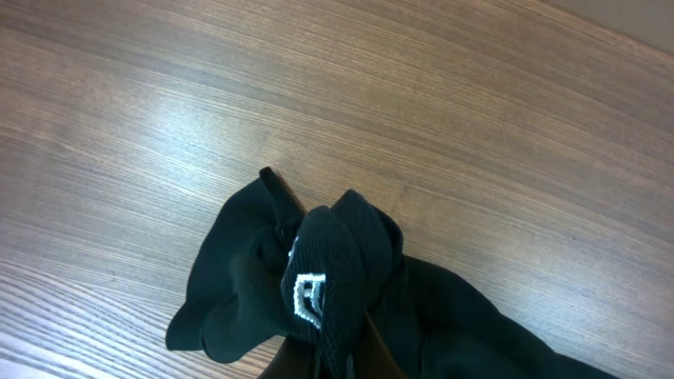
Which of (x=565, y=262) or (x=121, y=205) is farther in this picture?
(x=565, y=262)

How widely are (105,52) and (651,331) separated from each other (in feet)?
2.329

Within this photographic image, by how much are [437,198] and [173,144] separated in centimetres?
30.2

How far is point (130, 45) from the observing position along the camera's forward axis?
0.376 metres

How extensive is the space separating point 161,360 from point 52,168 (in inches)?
9.21

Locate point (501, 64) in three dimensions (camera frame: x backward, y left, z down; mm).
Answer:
(-414, -200, -153)

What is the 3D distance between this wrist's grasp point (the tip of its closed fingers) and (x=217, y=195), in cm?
30.8

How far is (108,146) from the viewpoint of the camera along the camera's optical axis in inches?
14.41

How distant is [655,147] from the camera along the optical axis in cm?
42.4

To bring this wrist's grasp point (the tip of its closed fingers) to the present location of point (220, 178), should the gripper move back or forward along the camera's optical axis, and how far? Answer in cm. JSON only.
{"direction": "forward", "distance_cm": 27.9}

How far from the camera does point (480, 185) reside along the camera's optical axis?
1.313 ft

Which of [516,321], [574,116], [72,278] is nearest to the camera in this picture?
[72,278]

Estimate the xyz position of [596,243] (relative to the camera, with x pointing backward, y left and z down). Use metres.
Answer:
(-0.408, -0.312, 0.064)

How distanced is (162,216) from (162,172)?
48mm

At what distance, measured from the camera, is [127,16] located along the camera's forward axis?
379mm

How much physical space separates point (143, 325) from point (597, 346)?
514 mm

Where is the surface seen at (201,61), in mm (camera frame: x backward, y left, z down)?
(-382, 153, -145)

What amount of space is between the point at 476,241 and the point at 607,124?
0.226 meters

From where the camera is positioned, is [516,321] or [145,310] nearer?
[145,310]

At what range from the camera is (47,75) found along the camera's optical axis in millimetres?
366

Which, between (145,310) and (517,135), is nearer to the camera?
(145,310)

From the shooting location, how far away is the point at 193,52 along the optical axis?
38.2 cm

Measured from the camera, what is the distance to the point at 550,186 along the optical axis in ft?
1.338

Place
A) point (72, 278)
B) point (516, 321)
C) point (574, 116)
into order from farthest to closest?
point (574, 116)
point (516, 321)
point (72, 278)

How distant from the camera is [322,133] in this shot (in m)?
0.388

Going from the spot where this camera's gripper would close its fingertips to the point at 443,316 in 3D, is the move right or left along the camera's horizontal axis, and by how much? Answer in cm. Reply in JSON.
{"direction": "right", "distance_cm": 11.4}

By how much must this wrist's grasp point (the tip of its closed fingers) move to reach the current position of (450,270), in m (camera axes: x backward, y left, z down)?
(-0.294, -0.129, 0.057)
